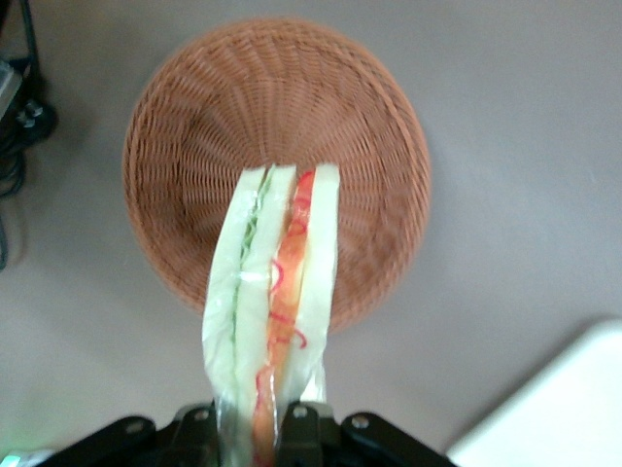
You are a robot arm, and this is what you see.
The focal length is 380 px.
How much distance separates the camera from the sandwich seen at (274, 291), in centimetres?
The depth is 12.8 cm.
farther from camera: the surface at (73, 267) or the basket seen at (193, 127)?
The surface at (73, 267) is the more distant one.
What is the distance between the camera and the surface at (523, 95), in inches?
It's about 13.5 in away.
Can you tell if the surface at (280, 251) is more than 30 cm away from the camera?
No
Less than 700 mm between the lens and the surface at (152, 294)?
Yes
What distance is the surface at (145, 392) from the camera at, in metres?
The camera is 0.494 m from the surface at (145, 392).
